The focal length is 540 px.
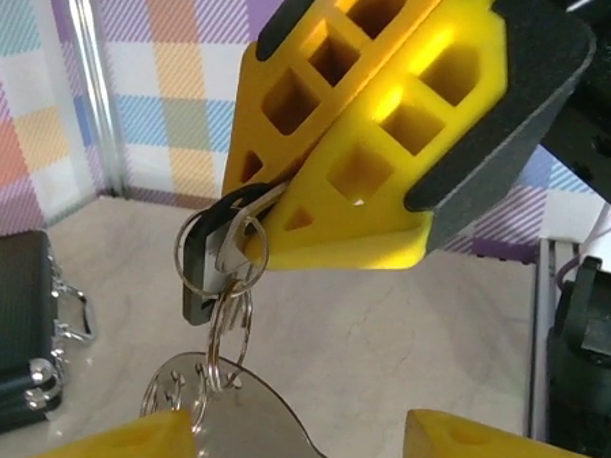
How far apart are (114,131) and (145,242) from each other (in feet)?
0.912

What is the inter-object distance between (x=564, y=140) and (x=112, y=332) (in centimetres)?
56.0

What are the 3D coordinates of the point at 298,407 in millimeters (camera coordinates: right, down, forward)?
(-7, 165, 491)

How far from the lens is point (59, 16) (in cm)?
84.5

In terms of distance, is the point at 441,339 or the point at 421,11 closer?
the point at 421,11

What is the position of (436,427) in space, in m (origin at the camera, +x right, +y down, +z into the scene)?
(0.020, 0.030, 0.081)

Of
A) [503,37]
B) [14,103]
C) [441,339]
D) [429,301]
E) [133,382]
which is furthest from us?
[14,103]

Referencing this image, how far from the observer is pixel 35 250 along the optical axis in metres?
0.634

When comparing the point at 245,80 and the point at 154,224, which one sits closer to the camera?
the point at 245,80

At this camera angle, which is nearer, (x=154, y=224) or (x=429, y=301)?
(x=429, y=301)

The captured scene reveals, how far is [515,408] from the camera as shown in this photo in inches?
19.01

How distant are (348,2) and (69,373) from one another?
0.537 meters

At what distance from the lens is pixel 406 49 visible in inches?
3.67

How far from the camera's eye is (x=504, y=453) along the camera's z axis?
7.3 cm

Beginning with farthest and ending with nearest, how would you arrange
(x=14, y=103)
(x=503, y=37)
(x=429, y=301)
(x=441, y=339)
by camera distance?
(x=14, y=103)
(x=429, y=301)
(x=441, y=339)
(x=503, y=37)

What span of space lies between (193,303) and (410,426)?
48mm

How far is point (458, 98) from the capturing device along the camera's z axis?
3.74 inches

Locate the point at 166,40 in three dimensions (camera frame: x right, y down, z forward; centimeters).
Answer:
(-22.4, -30.3, 85.3)

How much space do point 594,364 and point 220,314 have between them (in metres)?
0.419

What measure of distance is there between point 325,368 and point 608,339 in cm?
25.5

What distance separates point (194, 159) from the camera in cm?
93.4

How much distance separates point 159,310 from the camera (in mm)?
629

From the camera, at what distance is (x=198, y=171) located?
0.944 meters
